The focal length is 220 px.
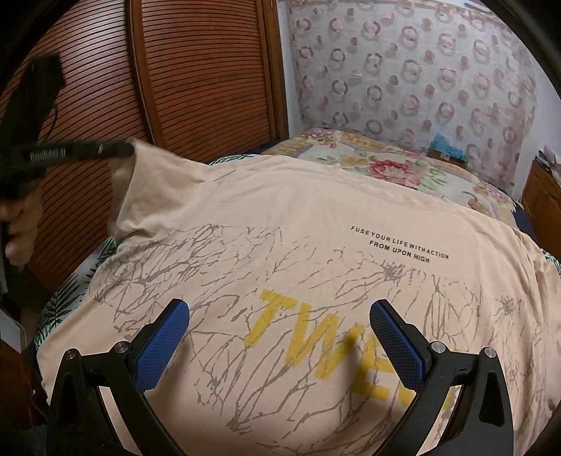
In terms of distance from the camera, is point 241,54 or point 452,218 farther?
point 241,54

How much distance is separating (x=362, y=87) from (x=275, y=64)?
95.3 centimetres

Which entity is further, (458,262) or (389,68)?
(389,68)

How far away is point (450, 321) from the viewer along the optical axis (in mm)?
152

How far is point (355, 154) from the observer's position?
3.447ft

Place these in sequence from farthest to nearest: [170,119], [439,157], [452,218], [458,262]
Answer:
[439,157] > [170,119] > [452,218] > [458,262]

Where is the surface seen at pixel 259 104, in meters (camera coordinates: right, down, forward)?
(-0.095, -0.741, 1.010)

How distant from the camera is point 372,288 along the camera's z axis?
19.3 centimetres

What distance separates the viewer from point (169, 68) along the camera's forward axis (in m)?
0.545

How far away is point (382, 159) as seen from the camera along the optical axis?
99.7cm

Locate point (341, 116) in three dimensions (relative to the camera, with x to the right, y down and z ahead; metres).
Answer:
(0.597, -1.173, 1.741)

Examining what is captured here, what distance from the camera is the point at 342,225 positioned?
0.259m

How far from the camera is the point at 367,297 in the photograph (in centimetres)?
18.7

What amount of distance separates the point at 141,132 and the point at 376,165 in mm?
1030

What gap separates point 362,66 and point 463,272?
195.2 cm

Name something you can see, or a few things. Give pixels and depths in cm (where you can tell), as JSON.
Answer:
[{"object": "raised sleeve", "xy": [151, 189]}, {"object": "slatted wooden wardrobe", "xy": [196, 70], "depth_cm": 64.1}, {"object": "peach T-shirt", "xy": [316, 225], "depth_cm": 26.3}]

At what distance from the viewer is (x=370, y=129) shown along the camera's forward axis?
1.662 m

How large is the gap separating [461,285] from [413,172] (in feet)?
3.123
